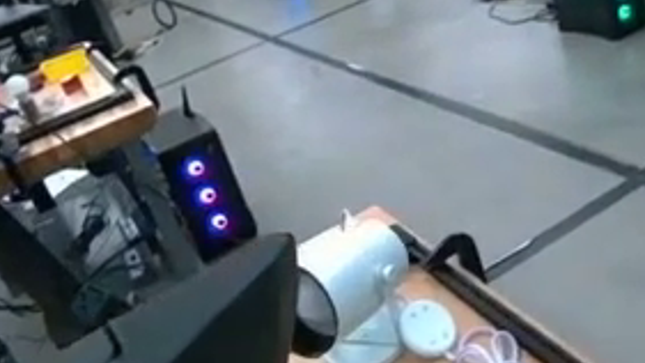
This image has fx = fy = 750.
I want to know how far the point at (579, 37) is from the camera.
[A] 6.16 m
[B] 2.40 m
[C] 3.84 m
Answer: [C] 3.84 m
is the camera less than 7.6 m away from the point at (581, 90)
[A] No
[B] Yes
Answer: [B] Yes
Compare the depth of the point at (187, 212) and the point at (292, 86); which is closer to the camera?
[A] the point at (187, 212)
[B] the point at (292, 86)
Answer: [A] the point at (187, 212)
